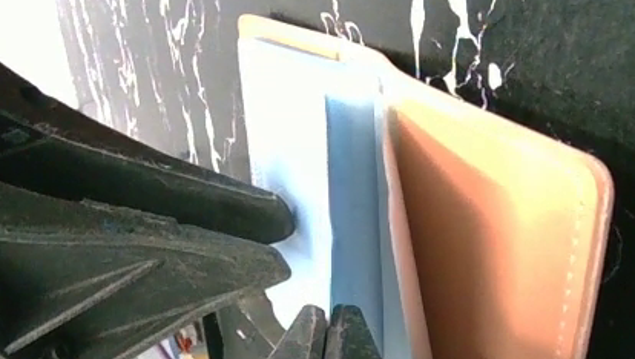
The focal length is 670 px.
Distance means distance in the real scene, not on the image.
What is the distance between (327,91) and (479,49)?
4.4 cm

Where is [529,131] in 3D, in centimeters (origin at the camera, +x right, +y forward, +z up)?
(3.8, 11.6, 0.8)

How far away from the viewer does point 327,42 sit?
0.607ft

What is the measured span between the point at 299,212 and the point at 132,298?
0.175 feet

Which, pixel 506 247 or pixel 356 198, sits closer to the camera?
pixel 506 247

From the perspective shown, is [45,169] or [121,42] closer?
[45,169]

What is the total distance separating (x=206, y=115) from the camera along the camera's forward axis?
0.990ft

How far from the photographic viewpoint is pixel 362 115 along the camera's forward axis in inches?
6.30

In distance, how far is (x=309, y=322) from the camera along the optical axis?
0.416ft

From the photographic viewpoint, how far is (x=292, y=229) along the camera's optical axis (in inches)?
7.88

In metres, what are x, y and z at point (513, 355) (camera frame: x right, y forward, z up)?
(0.038, 0.123, -0.034)

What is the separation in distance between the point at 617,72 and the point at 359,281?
8.9 cm

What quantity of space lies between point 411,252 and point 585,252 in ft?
0.174

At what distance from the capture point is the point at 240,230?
199 millimetres

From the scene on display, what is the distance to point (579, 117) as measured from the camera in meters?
0.112

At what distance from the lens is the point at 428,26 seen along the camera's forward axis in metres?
0.145

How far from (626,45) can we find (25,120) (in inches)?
6.01

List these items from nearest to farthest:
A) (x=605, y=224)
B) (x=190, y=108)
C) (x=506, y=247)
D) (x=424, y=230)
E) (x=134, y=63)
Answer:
(x=605, y=224) < (x=506, y=247) < (x=424, y=230) < (x=190, y=108) < (x=134, y=63)

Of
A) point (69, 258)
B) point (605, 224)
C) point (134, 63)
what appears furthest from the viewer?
point (134, 63)

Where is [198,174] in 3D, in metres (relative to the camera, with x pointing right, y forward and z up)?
(-0.034, 0.197, 0.001)

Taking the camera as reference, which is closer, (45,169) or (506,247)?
(506,247)

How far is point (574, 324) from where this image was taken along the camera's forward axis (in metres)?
0.107

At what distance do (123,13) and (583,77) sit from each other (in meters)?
0.338
